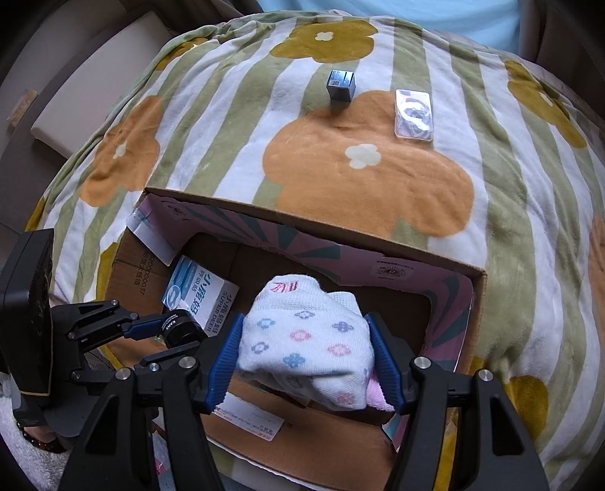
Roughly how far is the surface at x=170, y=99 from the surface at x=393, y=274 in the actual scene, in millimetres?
552 mm
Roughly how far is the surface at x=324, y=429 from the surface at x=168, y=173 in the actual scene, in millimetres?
448 mm
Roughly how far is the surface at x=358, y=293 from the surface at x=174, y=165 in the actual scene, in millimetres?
383 mm
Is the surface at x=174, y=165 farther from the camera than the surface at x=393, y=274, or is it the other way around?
The surface at x=174, y=165
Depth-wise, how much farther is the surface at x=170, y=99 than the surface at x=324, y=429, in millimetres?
207 mm
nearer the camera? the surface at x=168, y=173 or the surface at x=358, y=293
The surface at x=358, y=293
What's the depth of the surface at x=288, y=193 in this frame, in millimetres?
267 mm
